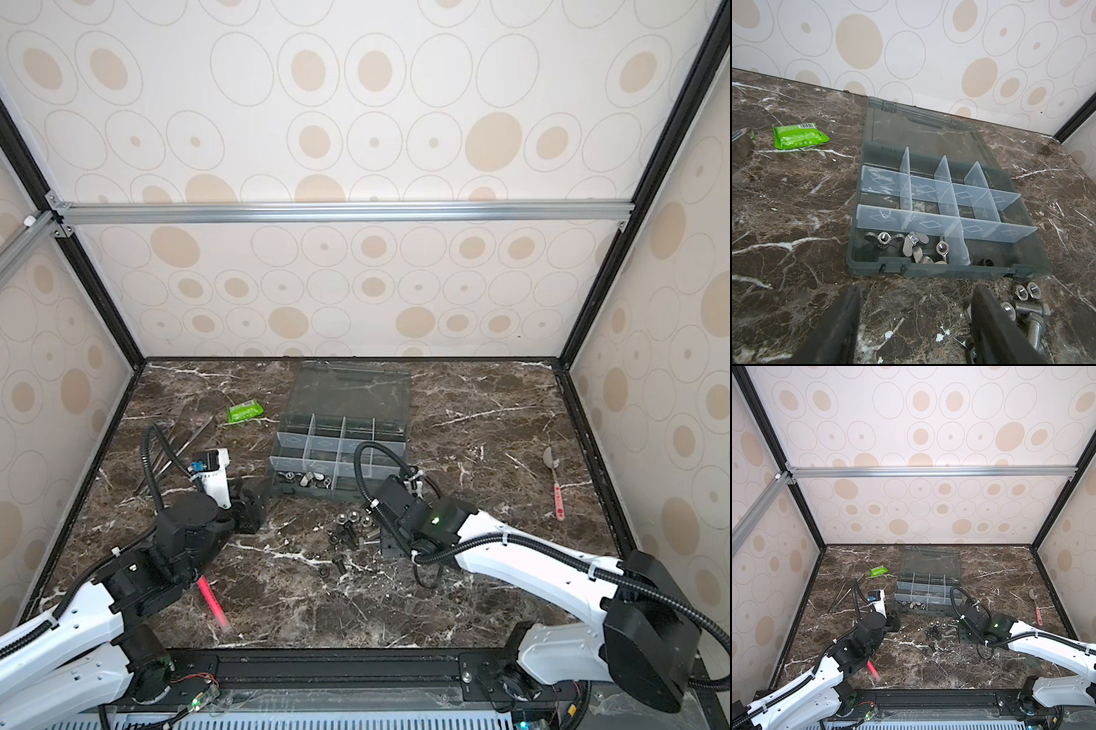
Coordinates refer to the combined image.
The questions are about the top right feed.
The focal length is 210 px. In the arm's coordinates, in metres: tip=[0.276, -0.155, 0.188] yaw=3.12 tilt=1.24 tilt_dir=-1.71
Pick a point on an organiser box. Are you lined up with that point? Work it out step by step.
Organiser box: pixel (940, 271)
Going straight down, the gripper lands at: (858, 349)
Offset right in the image ≈ 0.087 m
Offset up in the image ≈ 0.073 m
Image right, in the arm's axes = (cos(yaw), sin(yaw)) = (cos(3.12), sin(3.12)) = (-1.000, 0.022)
Image up, in the arm's axes = (-sin(yaw), cos(yaw)) = (-0.022, -1.000)
Move = offset right × image right + offset up × image up = 0.087 × (-1.000, 0.022) + 0.073 × (-0.022, -1.000) = (-0.089, -0.071) m
New position = tip + move = (0.276, -0.155) + (-0.089, -0.071) = (0.187, -0.226) m
Distance to move = √((-0.089)² + (-0.071)²) = 0.114 m
Lined up (within 0.02 m)? 0.114 ≥ 0.02, so no
